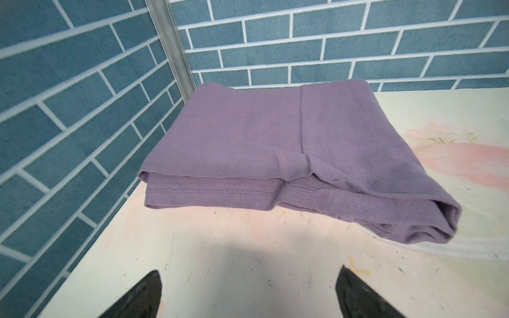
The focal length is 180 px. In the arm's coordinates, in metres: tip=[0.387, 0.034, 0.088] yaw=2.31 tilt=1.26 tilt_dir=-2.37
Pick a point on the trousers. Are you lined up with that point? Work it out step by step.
Trousers: pixel (275, 154)
Spot straight below the gripper: (259, 301)
Gap right in the picture ~ 0.026 m
Gap up in the picture ~ 0.133 m
Picture right, in the arm's axes = (cos(yaw), sin(yaw)) = (cos(2.31), sin(2.31)) = (-0.674, 0.739)
Picture up, in the arm's axes = (-sin(yaw), cos(yaw)) = (-0.739, -0.674)
Move = gap right * picture right + gap up * picture up = 0.026 * (-0.674, 0.739) + 0.133 * (-0.739, -0.674) = (-0.116, -0.070) m
Target = tip + move = (0.387, 0.034) + (-0.116, -0.070) = (0.271, -0.036) m
Distance to move = sqrt((-0.116)**2 + (-0.070)**2) = 0.135 m
Lined up (within 0.02 m)? 0.135 >= 0.02, so no
